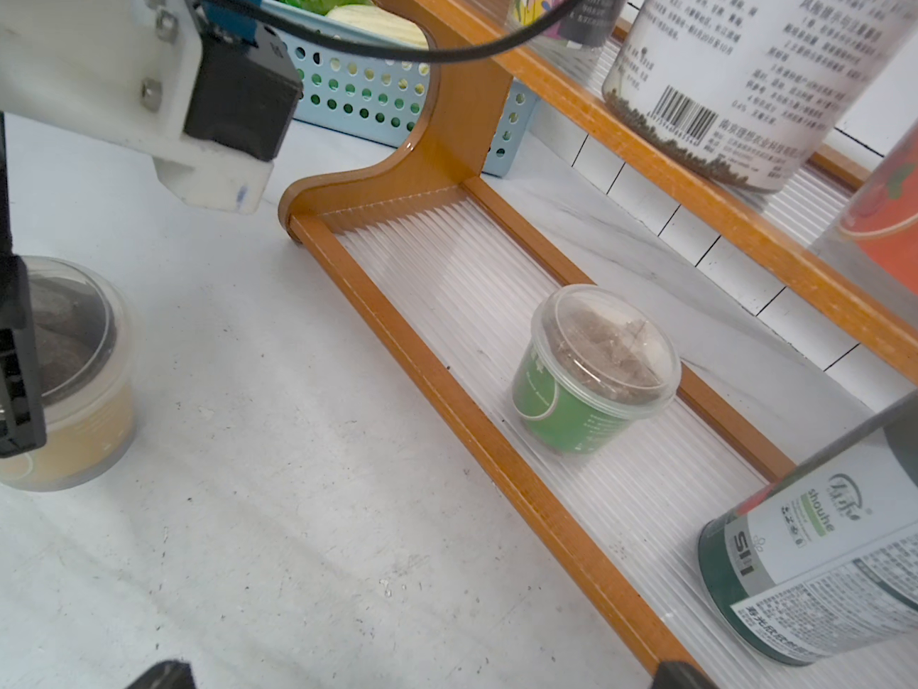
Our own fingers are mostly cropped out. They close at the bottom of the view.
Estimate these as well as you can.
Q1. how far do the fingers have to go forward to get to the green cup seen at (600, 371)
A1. 15.2 centimetres forward.

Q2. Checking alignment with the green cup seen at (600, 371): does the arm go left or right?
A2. Right!

